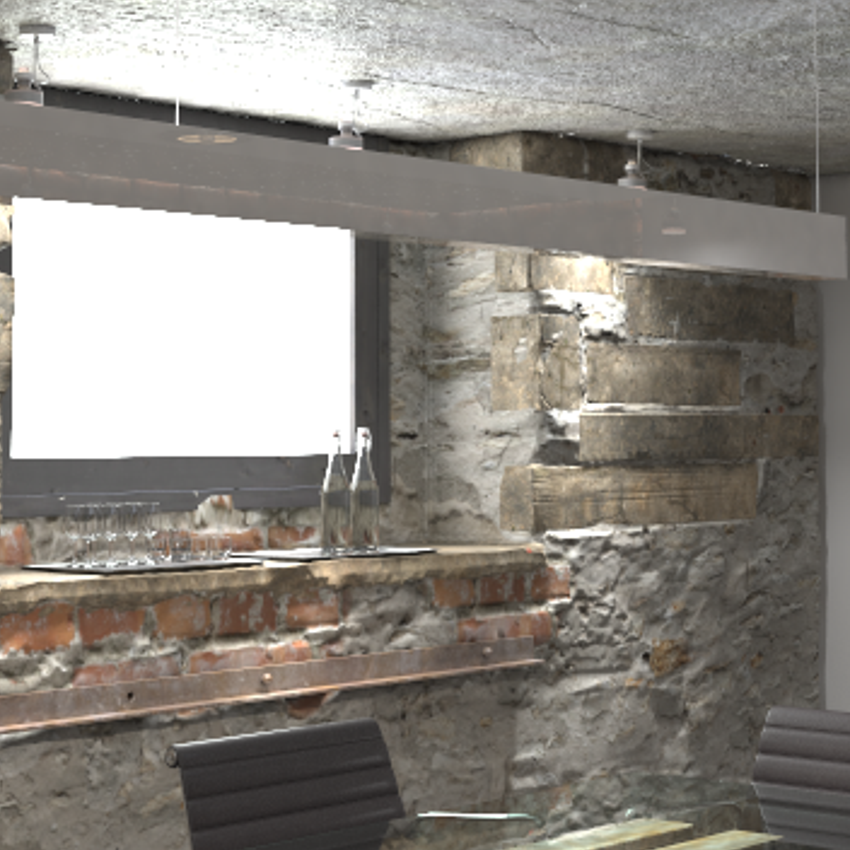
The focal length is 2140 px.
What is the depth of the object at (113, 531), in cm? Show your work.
Endpoints: (66, 536), (161, 536)
True size ≈ 20.4 cm
Size in pixels = 161 − 66 = 95 px
Depth = focal length × true size / size in pixels = 2140 × 20.4 / 95 = 459.5 cm
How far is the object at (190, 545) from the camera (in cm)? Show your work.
Endpoints: (147, 549), (230, 542)
True size ≈ 18.7 cm
Size in pixels = √((230 − 147)² + (549 − 542)²) = 83 px
Depth = focal length × true size / size in pixels = 2140 × 18.7 / 83 = 482.1 cm
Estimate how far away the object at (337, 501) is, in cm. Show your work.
Endpoints: (335, 433), (333, 555)
True size ≈ 28.7 cm
Size in pixels = √((335 − 333)² + (555 − 433)²) = 122 px
Depth = focal length × true size / size in pixels = 2140 × 28.7 / 122 = 503.4 cm
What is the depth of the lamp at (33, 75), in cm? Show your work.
Endpoints: (37, 21), (24, 104)
True size ≈ 16.2 cm
Size in pixels = √((37 − 24)² + (104 − 21)²) = 84 px
Depth = focal length × true size / size in pixels = 2140 × 16.2 / 84 = 412.7 cm
